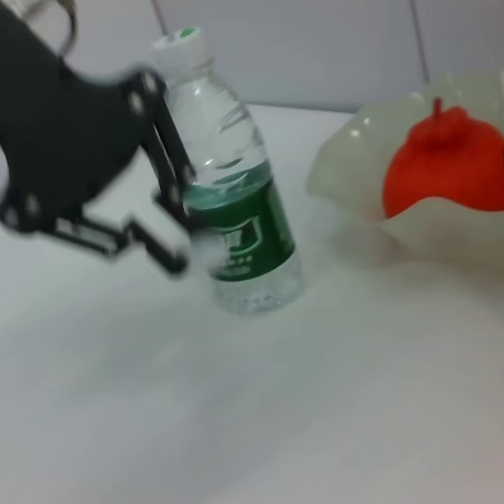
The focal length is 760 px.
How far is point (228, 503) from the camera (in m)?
0.360
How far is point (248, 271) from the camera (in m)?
0.472
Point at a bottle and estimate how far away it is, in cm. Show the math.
Pixel: (233, 198)
Edges: (181, 32), (266, 310)
Apparent size = √((266 − 181)² + (310 − 32)²) = 291 px
True size ≈ 17.8 cm
Distance from the camera = focal length × true size ÷ apparent size = 760 × 17.8 ÷ 291 = 46.5 cm
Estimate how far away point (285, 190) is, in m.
0.645
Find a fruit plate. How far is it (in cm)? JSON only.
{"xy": [439, 229], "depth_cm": 43.6}
